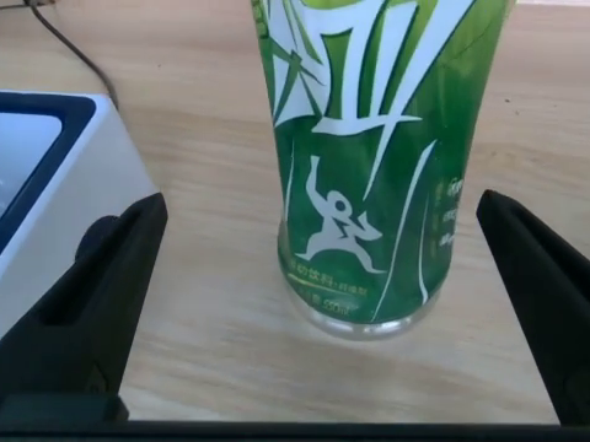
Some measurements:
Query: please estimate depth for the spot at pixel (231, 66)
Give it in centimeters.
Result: 32.3
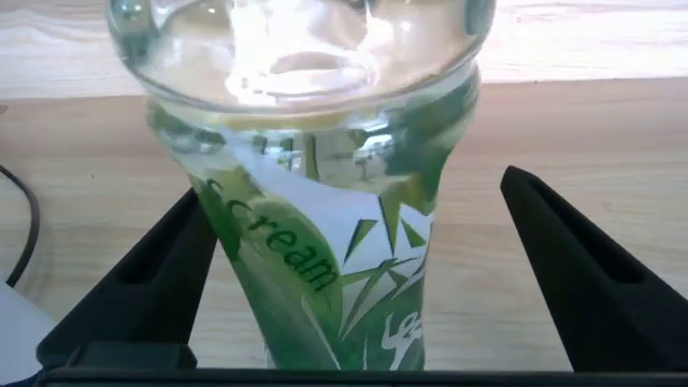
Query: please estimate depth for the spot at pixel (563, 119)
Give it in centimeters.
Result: 33.6
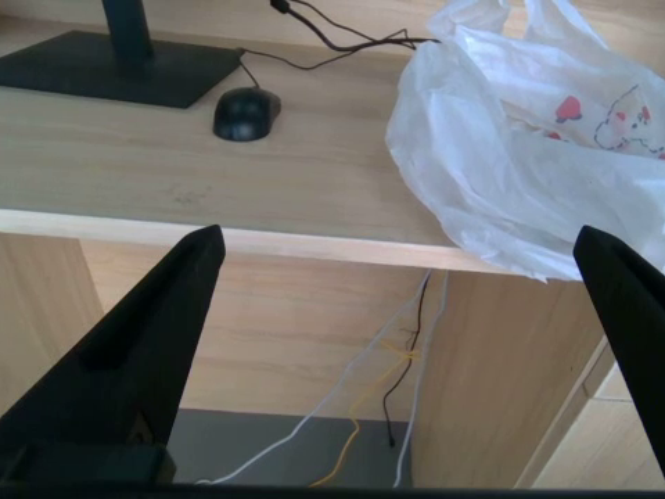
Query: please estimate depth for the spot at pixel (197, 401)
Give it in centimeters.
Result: 125.8
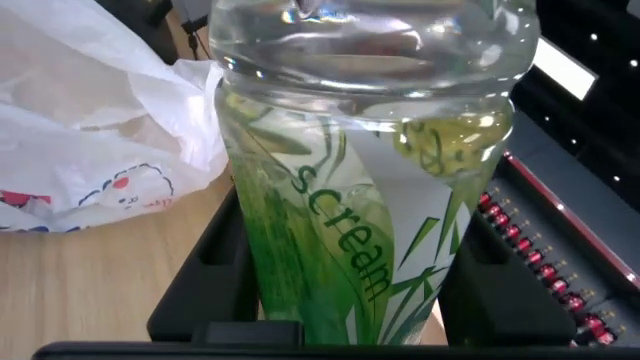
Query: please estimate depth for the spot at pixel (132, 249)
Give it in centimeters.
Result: 27.8
